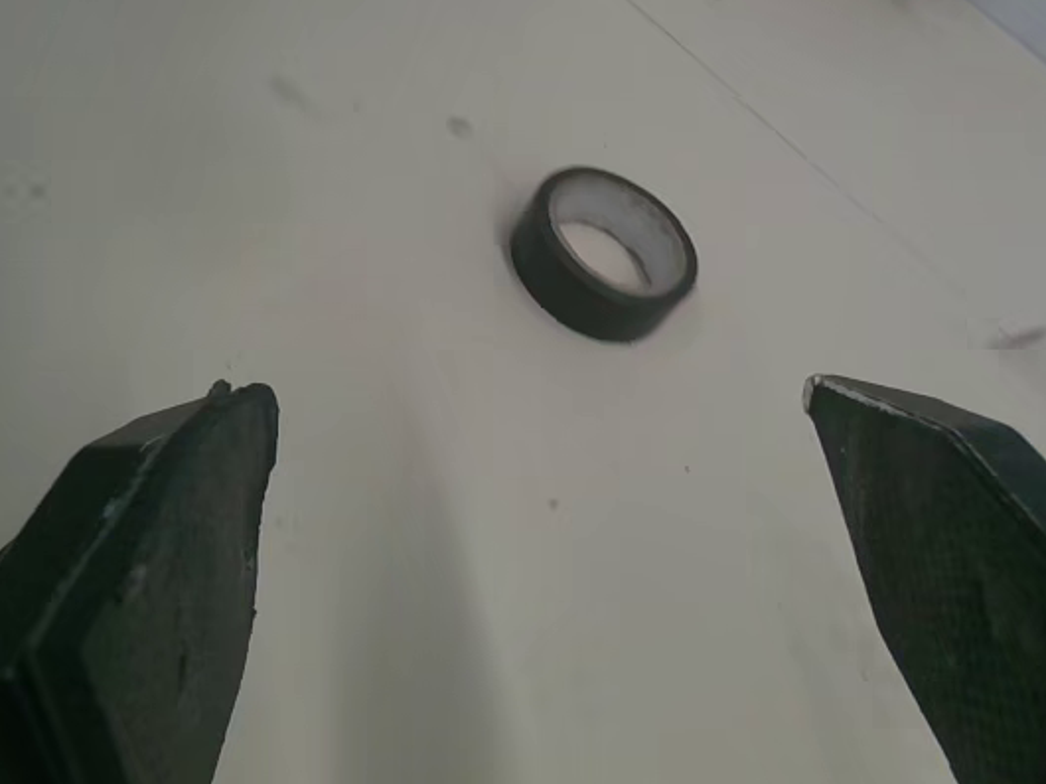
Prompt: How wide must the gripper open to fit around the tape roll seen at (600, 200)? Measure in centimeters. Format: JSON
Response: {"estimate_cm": 4.6}

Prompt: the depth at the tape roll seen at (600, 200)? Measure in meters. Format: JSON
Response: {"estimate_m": 0.213}

